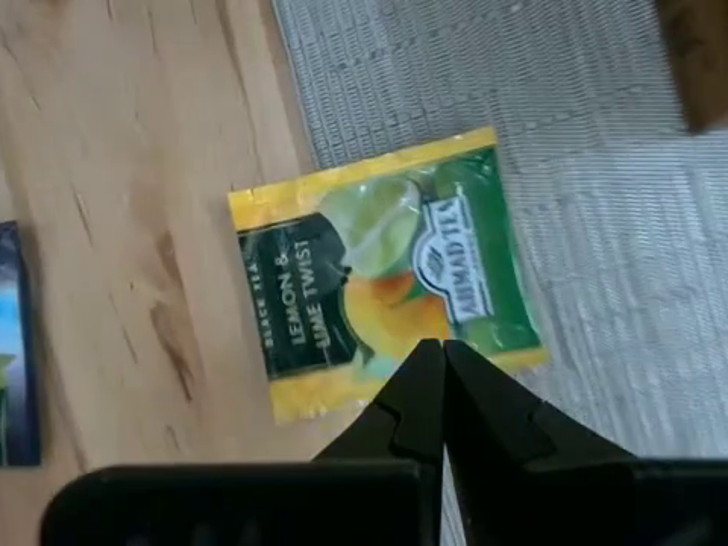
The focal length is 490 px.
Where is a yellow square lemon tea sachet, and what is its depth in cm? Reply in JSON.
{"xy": [378, 237], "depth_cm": 13.8}
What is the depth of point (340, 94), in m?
0.140
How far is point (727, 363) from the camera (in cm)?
12.7
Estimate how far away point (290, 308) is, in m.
0.138
